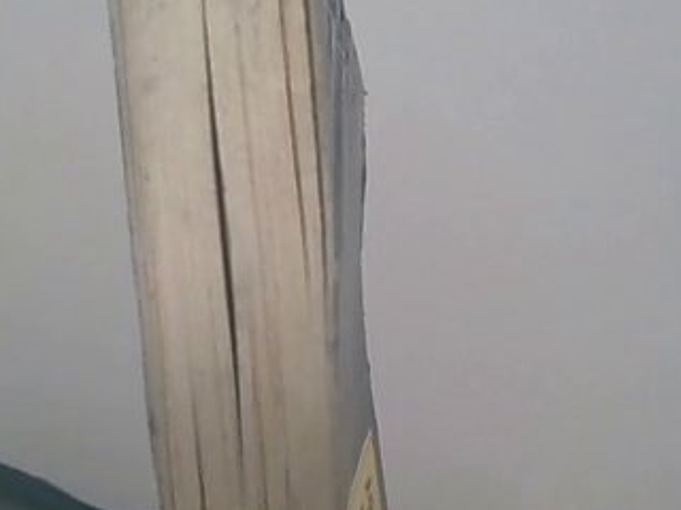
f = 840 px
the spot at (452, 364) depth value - 61.2 cm
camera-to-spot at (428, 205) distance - 58.9 cm
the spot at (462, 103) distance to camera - 57.5 cm
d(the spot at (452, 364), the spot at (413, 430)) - 5.9 cm
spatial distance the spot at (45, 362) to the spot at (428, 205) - 31.1 cm
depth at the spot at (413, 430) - 62.4 cm
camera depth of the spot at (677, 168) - 57.6 cm
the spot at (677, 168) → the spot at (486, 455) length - 24.0 cm
